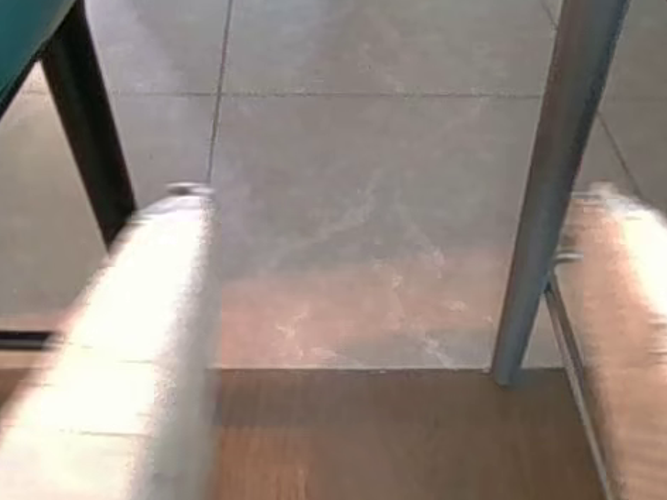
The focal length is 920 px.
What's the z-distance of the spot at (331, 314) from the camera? 108.2 cm
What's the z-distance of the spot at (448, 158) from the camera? 132.8 cm
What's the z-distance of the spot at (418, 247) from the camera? 117.2 cm
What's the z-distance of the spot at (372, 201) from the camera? 125.1 cm
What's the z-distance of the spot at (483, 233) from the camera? 119.7 cm
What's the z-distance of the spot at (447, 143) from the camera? 135.3 cm
